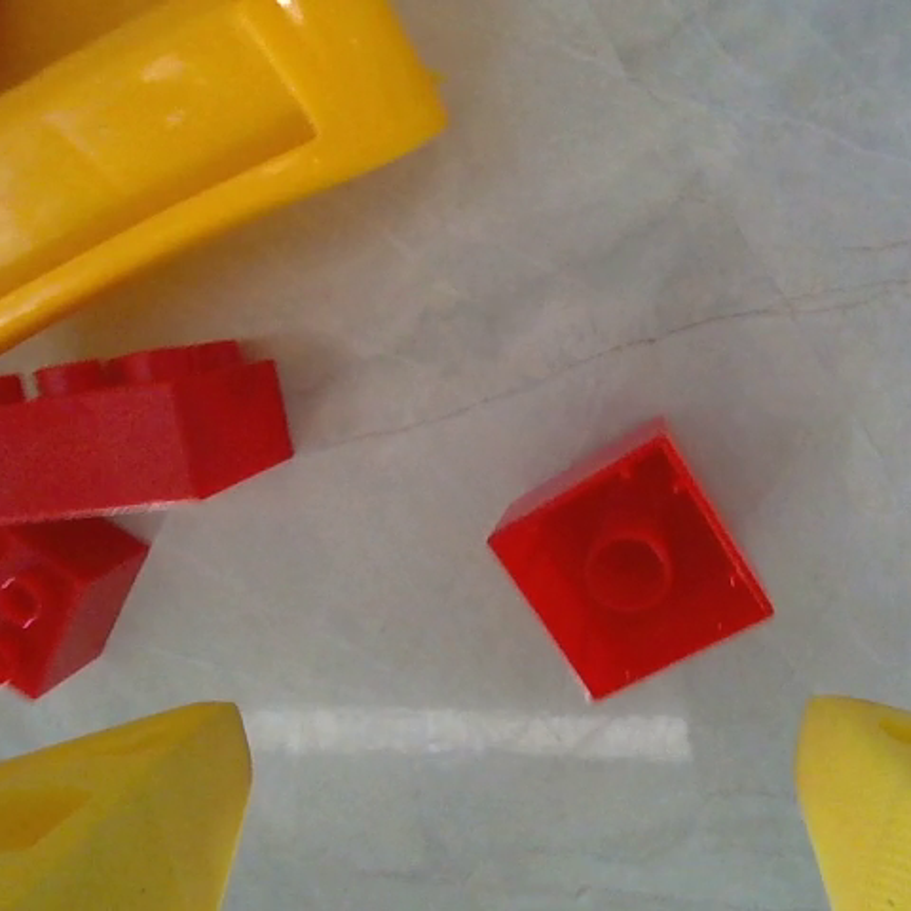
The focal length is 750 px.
Input: How far does the red lego @ <619, 551> lie from the point of view of this shot?
Output: about 11 cm
Input: How far does the orange-yellow bin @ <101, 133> lie from the point of view of this shot?
Output: about 9 cm
Input: left/right distance from the fingertips to the orange-yellow bin
Output: 5 cm left
Input: Would lining up on the red lego @ <619, 551> mean heading right? Write 1 for yes and 0 for no.
Output: 1
Input: how far is the red lego @ <619, 551> off the gripper line vertically in the hand cam
Output: 1 cm up
